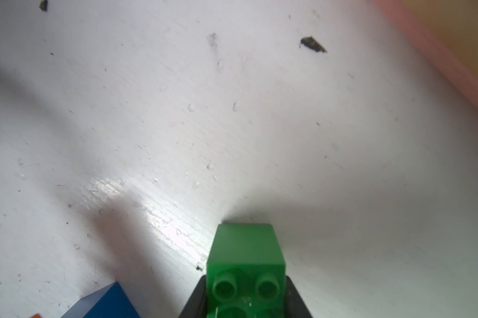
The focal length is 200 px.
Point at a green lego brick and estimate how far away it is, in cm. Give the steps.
Location: (245, 286)
Edges: (206, 282), (285, 283)
Size in pixels = √((285 - 206)² + (283 - 282)²) = 79 px
Real size ≈ 3.1 cm
Depth = focal length × real size / size in pixels = 200 × 3.1 / 79 = 7.8 cm
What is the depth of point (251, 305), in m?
0.076
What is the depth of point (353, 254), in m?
0.117
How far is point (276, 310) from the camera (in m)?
0.077
